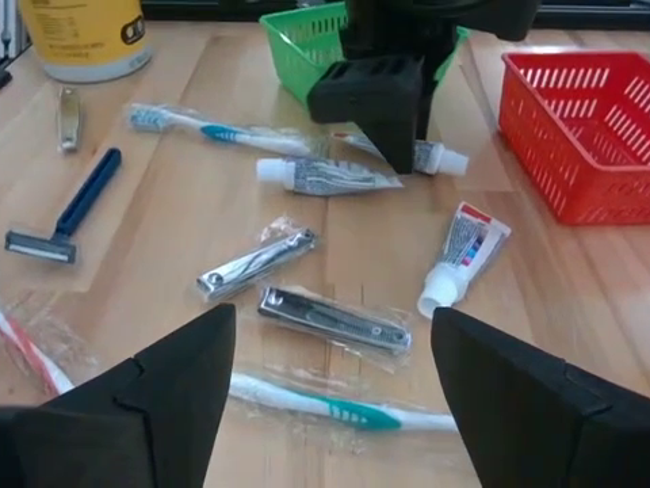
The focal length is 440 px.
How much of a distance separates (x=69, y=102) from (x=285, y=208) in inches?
8.94

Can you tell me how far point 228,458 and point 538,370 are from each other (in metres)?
0.157

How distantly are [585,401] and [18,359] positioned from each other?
0.815ft

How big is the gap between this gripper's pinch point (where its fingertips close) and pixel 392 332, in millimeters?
128

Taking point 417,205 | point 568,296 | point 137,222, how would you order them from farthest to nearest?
point 417,205 > point 137,222 > point 568,296

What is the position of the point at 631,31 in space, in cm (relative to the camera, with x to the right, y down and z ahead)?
(36.4, -25.2, 53.9)

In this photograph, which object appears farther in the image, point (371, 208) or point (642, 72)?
point (642, 72)

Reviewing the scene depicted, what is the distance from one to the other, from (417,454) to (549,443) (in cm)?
14.3

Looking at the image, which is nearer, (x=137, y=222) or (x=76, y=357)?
(x=76, y=357)

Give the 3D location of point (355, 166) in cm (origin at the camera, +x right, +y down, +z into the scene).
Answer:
(2.1, -5.5, 31.2)

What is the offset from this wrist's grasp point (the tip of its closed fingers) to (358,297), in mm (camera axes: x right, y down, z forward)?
(14, 11, 143)

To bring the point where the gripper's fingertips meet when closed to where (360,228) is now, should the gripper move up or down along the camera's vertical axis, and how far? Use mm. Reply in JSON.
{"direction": "up", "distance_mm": 29}

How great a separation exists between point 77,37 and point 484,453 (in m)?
0.445

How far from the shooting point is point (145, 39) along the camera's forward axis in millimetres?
436

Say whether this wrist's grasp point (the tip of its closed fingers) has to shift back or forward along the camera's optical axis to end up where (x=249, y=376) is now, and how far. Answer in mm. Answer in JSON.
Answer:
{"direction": "forward", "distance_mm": 105}

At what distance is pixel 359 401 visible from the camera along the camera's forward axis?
0.685 ft

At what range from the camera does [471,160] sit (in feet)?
1.144

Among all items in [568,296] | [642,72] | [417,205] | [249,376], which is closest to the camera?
[249,376]

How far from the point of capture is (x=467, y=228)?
0.277 m

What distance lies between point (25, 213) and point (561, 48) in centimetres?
55.3

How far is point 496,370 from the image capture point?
0.079 meters

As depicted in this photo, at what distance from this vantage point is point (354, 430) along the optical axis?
0.655 ft

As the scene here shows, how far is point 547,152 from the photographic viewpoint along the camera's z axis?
0.302 meters

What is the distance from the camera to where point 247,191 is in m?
0.313

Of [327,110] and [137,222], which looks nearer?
[327,110]

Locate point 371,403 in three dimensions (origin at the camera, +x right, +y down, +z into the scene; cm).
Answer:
(2.2, 7.5, 20.9)

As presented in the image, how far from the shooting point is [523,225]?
0.982 ft
